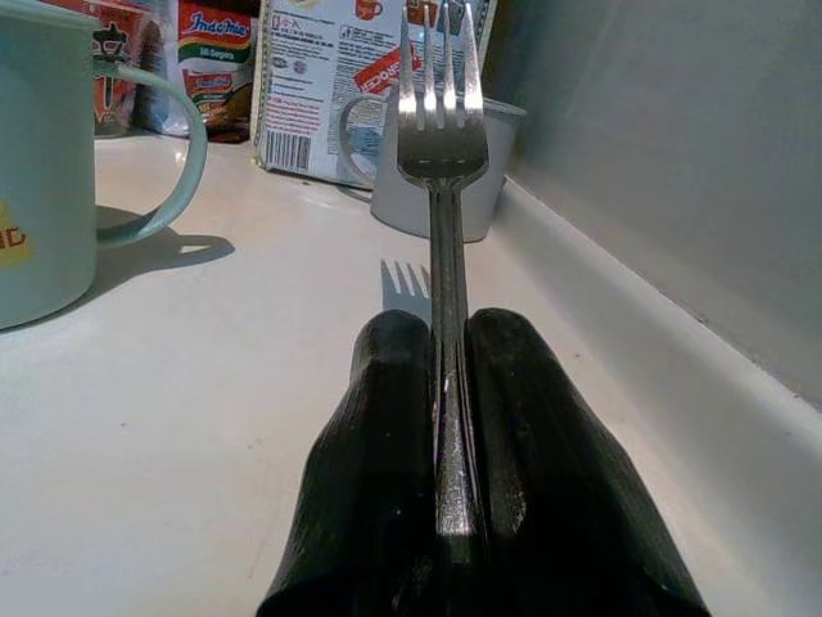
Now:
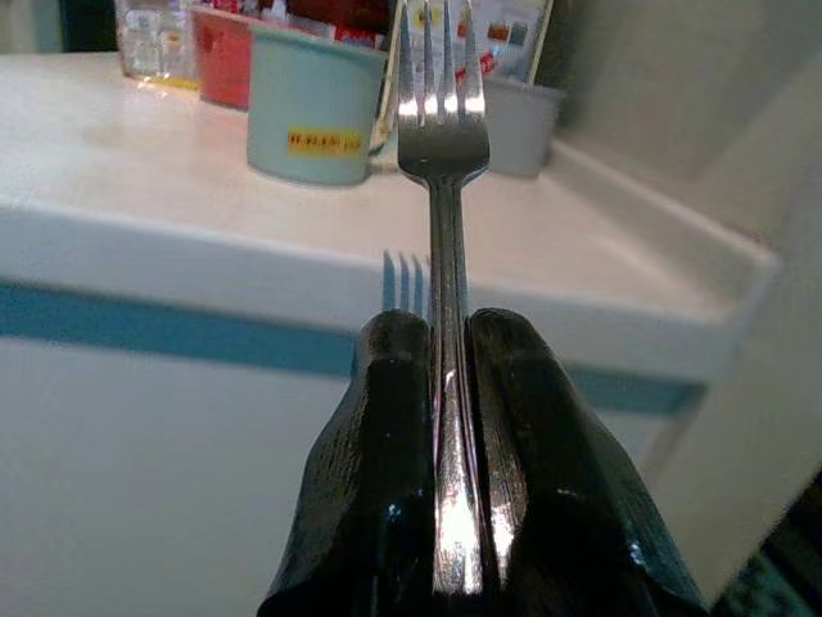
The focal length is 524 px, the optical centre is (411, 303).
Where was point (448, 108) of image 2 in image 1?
moved
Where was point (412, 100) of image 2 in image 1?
moved
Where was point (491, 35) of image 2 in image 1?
[409, 15]
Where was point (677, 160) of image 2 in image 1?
[753, 266]
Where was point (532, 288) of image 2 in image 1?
out of view
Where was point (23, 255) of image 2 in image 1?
out of view
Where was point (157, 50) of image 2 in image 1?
out of view
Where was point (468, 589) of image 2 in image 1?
moved
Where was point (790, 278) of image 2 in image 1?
out of view
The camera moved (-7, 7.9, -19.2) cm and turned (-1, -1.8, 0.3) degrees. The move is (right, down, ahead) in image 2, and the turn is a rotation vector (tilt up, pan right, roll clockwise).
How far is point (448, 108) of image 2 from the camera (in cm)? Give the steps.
In image 1: it moved, so can't triangulate
Estimated depth ≈ 13.8 cm
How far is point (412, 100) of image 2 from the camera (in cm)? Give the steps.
In image 1: it moved, so can't triangulate
Estimated depth ≈ 14.0 cm
